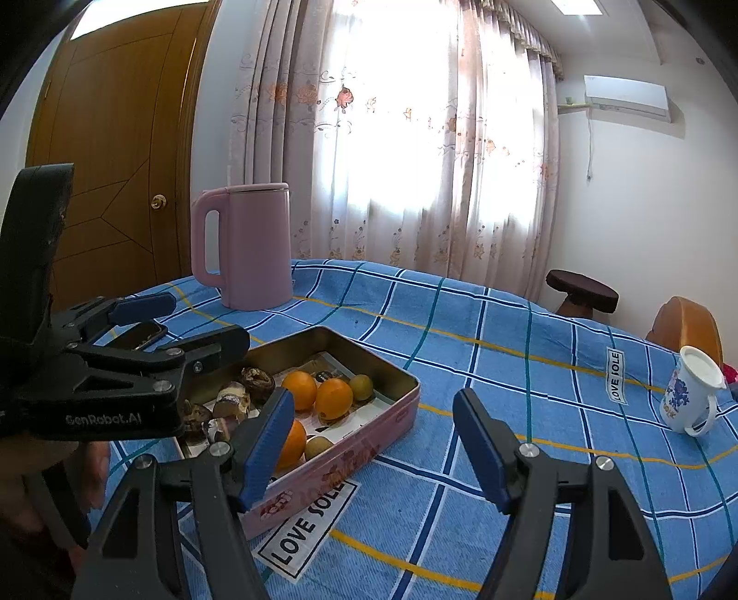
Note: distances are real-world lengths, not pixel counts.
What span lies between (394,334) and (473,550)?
1.017ft

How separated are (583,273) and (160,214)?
2869mm

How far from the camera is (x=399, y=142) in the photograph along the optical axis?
3.714 feet

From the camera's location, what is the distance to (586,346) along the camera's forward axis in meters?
0.330

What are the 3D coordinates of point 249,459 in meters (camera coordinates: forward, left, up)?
(0.071, 0.037, -0.042)

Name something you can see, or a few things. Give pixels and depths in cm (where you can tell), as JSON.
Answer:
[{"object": "white mug", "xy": [689, 396]}, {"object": "pink metal tin", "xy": [369, 438], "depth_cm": 19.9}, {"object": "pink kettle", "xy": [249, 244], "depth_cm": 42.3}, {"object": "black phone", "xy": [138, 334], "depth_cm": 33.0}]

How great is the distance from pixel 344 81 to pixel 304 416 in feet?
4.048

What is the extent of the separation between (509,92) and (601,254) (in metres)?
1.479

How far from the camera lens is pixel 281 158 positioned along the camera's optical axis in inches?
35.44

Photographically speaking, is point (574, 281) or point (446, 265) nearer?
point (446, 265)

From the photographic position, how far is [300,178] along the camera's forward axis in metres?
0.982

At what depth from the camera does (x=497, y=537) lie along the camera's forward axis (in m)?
0.142

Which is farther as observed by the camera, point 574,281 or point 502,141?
point 574,281

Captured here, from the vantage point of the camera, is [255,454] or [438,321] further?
[438,321]

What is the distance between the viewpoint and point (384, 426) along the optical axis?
0.210 m

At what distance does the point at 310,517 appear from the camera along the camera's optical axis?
0.523ft

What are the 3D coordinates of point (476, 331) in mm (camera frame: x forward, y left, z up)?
(401, -155, -20)

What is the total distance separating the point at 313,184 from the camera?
101.2 centimetres
